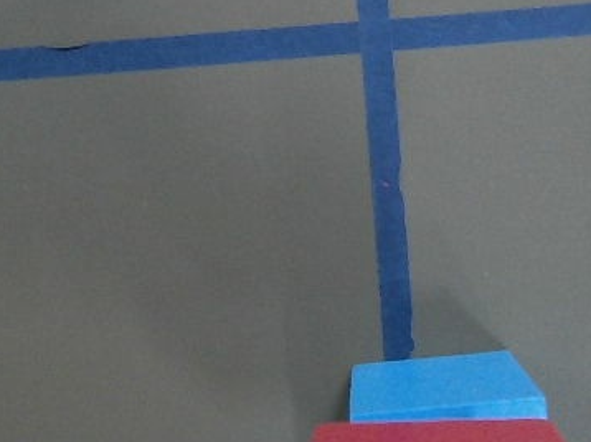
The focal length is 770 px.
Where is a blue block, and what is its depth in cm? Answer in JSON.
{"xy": [416, 380], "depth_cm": 21.9}
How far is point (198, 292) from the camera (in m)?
0.240
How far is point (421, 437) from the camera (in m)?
0.152
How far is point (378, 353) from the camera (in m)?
0.242
